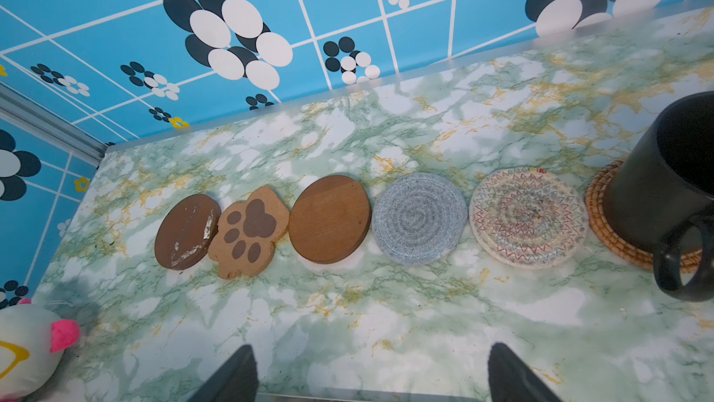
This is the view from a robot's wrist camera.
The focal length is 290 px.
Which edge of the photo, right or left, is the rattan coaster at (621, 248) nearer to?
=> right
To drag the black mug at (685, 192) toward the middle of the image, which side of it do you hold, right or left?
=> left
